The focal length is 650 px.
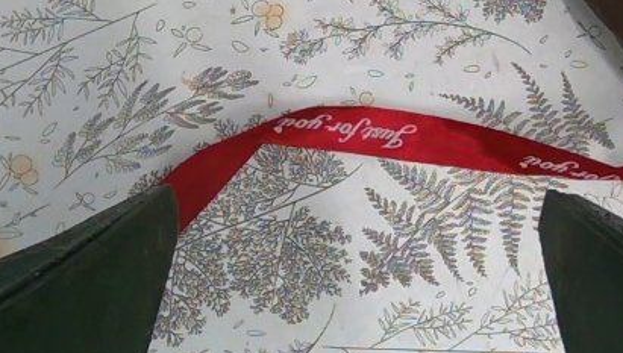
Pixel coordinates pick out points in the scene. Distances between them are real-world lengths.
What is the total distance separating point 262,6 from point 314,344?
0.571 ft

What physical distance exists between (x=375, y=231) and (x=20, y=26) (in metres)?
0.206

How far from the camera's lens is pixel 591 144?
0.338 meters

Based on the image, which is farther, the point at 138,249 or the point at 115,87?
the point at 115,87

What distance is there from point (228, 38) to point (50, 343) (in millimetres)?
256

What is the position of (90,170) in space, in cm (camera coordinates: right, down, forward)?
(-10.9, -0.4, 33.4)

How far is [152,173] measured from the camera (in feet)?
1.096

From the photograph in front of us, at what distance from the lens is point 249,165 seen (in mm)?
335

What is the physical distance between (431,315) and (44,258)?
0.258 m

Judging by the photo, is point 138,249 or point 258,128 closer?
point 138,249

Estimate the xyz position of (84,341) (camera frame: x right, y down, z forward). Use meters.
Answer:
(-0.036, 0.026, 0.108)

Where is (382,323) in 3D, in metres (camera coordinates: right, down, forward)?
(0.037, 0.074, 0.335)

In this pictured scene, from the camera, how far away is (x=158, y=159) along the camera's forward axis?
13.16 inches

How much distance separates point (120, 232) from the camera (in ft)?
0.399

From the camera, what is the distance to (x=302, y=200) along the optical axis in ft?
1.099

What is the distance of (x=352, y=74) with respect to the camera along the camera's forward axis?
0.336m

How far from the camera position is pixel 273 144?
0.321m

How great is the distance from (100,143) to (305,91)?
105mm

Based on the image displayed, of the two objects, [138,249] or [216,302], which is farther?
[216,302]

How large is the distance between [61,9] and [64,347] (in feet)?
0.894

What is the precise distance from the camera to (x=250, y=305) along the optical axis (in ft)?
1.096
